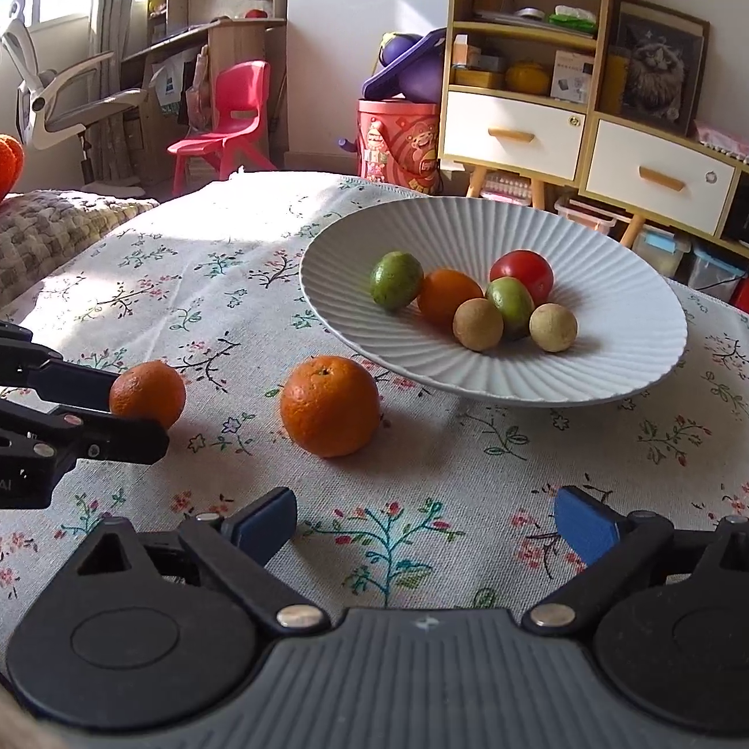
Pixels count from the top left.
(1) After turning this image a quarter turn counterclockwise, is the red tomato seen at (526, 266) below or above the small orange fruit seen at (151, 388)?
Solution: above
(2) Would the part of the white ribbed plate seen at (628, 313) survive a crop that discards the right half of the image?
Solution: no
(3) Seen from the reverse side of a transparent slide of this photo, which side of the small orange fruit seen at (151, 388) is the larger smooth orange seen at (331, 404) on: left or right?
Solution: left
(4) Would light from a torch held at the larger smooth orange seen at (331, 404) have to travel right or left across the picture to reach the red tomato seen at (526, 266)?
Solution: right
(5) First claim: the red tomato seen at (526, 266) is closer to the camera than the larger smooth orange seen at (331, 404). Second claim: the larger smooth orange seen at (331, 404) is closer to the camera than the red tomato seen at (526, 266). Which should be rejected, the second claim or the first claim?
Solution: the first claim
